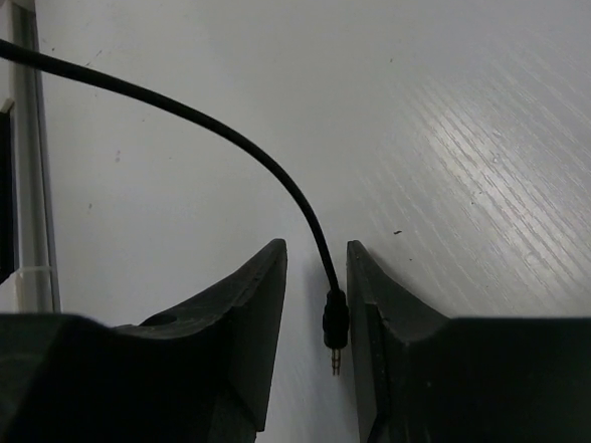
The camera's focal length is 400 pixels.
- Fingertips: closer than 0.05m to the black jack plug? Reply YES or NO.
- YES
